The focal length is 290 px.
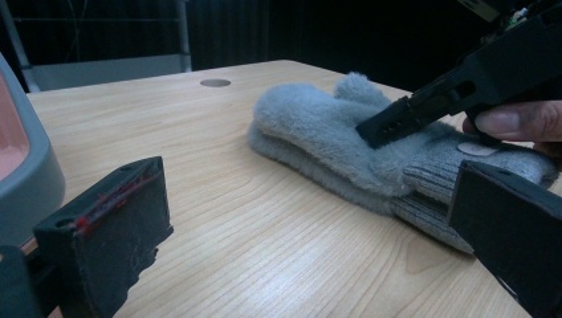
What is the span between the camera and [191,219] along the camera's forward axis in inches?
7.43

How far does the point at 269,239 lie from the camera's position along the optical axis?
7.02 inches

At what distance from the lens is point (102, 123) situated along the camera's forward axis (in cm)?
31.1

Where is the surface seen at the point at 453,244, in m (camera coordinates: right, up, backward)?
(0.107, -0.053, -0.175)

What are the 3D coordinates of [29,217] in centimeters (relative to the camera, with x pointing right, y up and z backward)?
(-6.2, -1.5, -7.0)

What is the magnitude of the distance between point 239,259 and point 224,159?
0.115m

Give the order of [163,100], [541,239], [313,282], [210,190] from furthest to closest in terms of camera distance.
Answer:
[163,100] → [210,190] → [313,282] → [541,239]

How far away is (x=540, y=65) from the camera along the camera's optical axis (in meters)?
0.138

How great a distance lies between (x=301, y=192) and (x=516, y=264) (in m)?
0.160

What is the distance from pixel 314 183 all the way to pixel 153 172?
171 mm

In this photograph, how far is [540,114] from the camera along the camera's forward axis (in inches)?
5.81

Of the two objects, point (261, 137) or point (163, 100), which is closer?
point (261, 137)

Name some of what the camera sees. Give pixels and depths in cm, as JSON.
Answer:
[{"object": "top mitten", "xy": [312, 122], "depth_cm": 22.3}]

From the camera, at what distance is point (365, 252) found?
0.568 feet

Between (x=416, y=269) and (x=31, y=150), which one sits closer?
(x=31, y=150)

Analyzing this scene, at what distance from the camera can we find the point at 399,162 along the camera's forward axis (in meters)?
0.187

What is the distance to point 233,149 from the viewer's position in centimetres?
27.9

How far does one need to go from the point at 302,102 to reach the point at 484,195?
0.563 feet
